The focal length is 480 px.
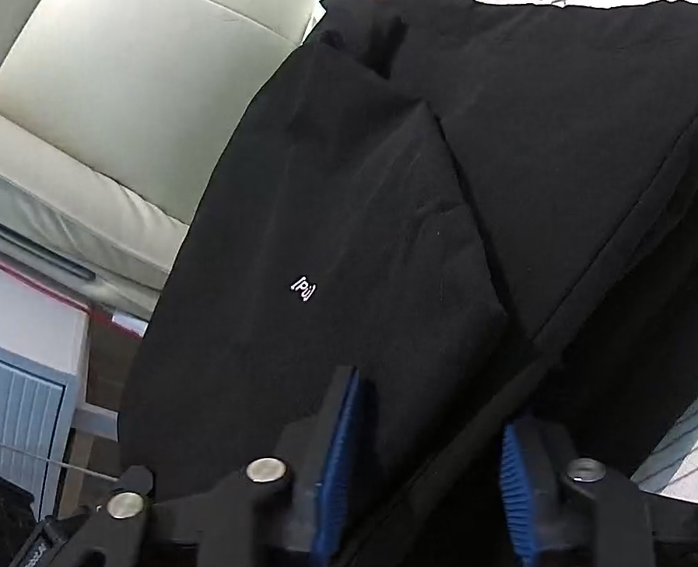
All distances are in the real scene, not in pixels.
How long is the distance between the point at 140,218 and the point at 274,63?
0.806ft

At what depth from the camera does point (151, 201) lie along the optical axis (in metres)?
0.56

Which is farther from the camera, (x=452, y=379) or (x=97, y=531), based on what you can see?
(x=452, y=379)

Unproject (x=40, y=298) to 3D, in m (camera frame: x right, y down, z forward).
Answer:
(-0.393, 0.021, 0.544)

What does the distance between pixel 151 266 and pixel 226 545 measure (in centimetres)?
55.8

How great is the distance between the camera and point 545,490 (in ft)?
0.25

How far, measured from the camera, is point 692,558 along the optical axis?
60mm

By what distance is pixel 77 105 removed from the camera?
51.6 centimetres

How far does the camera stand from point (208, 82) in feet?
1.82

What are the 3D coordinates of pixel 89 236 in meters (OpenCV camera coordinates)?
(-0.315, -0.053, 0.542)

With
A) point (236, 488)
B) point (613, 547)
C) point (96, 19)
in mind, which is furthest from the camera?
point (96, 19)

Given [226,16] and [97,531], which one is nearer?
[97,531]

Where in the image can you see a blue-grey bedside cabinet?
(6, 386)

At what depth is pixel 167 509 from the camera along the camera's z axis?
0.08 metres

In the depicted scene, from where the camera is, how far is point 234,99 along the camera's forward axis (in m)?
0.57

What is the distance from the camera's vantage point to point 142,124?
54.0cm

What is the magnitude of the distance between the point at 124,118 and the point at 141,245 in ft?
0.50

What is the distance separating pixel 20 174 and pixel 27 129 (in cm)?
5.5
